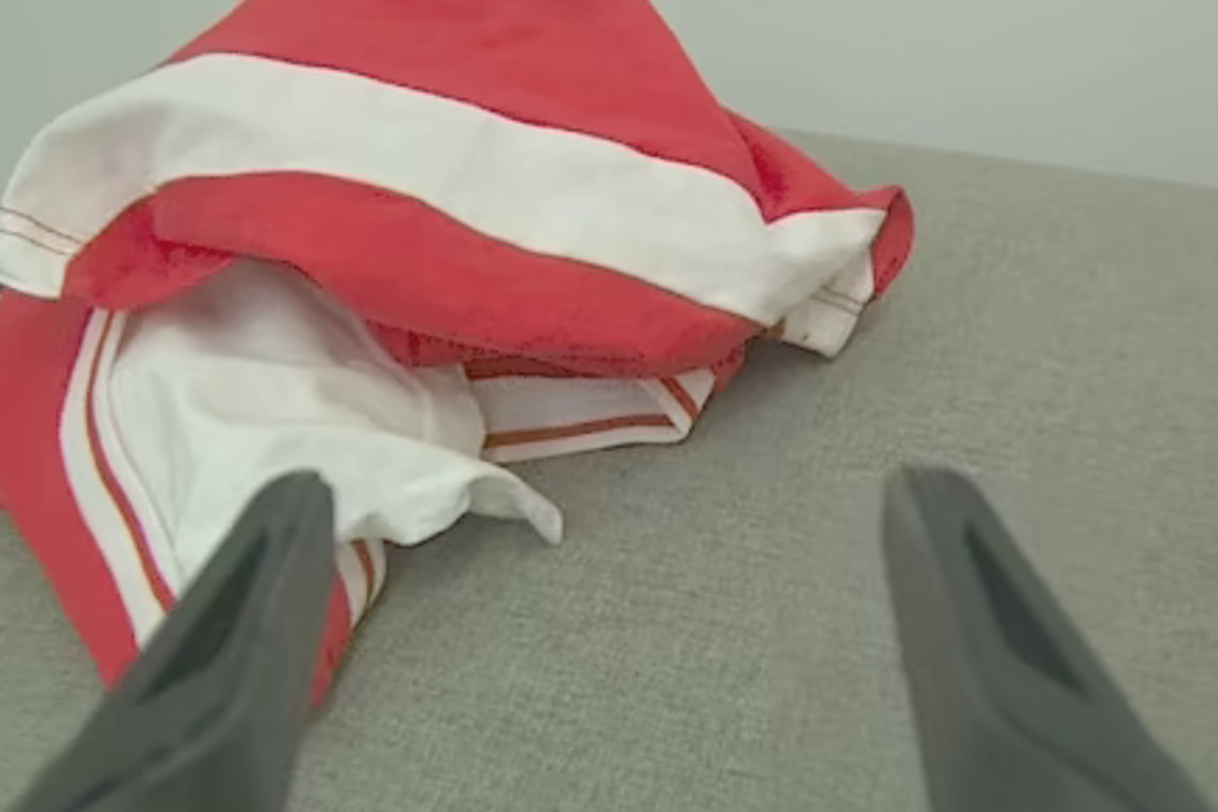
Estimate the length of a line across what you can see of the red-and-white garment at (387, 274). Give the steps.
Actual size ≈ 20.6 cm
Opposite edges: (17, 520), (696, 70)
Size in pixels = √((696 − 17)² + (520 − 70)²) = 815 px
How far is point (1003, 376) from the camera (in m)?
0.369
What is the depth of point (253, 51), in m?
0.325
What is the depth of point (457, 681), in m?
0.289
